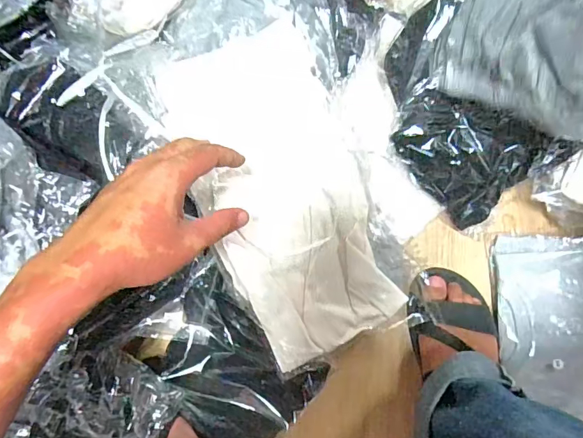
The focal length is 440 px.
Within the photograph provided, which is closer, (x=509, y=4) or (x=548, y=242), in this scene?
(x=509, y=4)

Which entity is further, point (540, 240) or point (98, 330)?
point (540, 240)

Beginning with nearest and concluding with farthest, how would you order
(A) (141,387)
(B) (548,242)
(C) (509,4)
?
(C) (509,4)
(A) (141,387)
(B) (548,242)

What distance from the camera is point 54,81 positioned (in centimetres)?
43.7

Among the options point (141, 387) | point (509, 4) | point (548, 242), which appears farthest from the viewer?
point (548, 242)

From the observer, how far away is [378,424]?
0.605 metres

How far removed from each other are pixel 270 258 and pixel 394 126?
0.238 m

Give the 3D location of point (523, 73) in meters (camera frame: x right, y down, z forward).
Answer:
(0.234, -0.146, 0.456)

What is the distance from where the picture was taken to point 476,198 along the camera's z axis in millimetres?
584

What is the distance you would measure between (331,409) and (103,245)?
1.467ft

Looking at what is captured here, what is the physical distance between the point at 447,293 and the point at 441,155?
0.183 metres

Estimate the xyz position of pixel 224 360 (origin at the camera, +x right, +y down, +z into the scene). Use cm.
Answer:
(-9.6, 20.2, 62.5)

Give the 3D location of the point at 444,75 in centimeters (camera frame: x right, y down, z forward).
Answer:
(18.3, -17.2, 54.1)

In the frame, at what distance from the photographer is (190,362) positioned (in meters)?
0.623

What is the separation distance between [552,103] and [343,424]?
46.8 cm

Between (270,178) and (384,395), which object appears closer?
(270,178)

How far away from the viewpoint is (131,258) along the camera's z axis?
0.954 ft

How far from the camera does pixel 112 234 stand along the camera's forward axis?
0.937ft

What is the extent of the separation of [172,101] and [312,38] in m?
0.168

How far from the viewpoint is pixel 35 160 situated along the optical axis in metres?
0.398

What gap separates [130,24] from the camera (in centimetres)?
51.1

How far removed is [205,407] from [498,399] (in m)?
0.399

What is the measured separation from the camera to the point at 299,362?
54.9 centimetres
